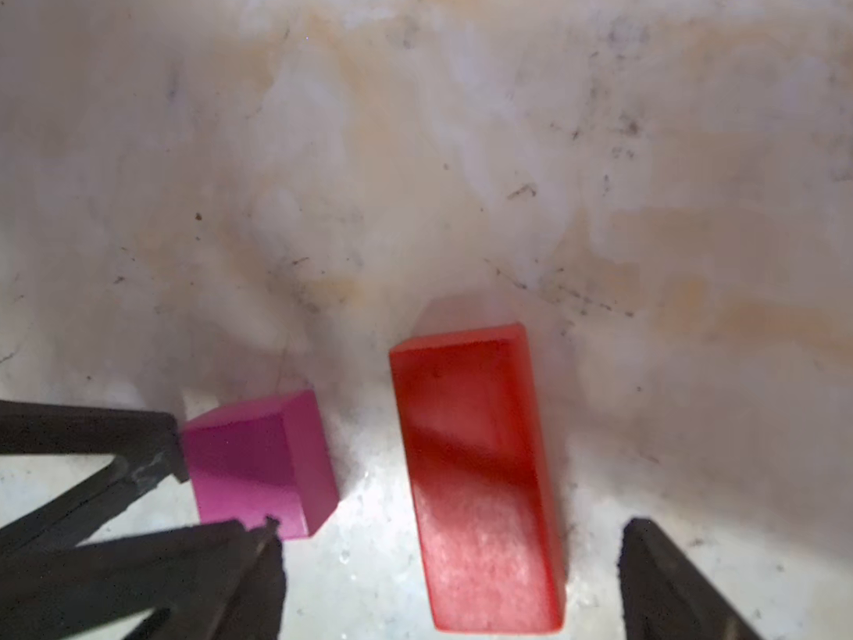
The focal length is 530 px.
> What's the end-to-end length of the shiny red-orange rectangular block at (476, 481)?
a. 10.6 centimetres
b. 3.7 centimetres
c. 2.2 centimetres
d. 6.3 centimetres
d
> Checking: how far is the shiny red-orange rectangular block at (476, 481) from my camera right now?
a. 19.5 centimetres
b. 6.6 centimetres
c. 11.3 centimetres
c
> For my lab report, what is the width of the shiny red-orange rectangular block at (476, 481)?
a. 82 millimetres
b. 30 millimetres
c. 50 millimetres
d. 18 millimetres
b
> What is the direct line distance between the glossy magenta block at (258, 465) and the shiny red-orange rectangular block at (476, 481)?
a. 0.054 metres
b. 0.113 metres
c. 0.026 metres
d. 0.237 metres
a
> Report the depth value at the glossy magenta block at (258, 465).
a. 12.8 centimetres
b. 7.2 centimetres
a
